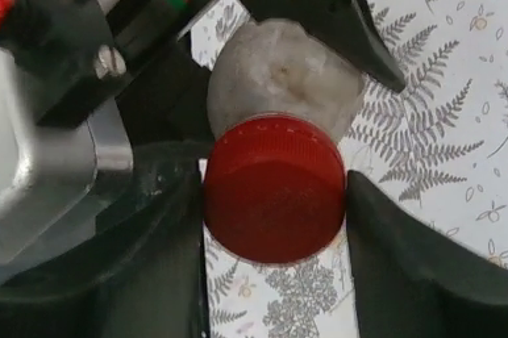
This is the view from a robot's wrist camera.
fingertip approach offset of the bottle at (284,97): 4 cm
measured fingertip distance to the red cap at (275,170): 2 cm
